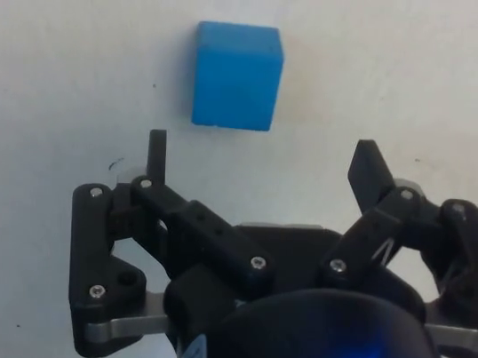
**Question:** Looking at the picture, what's the actual width of the blue cube at (240, 59)? Measure in centimeters.
**Answer:** 4.9

**Question:** Where along the depth axis is the blue cube at (240, 59), counting from the camera? Measure in centimeters.
**Answer:** 31.2

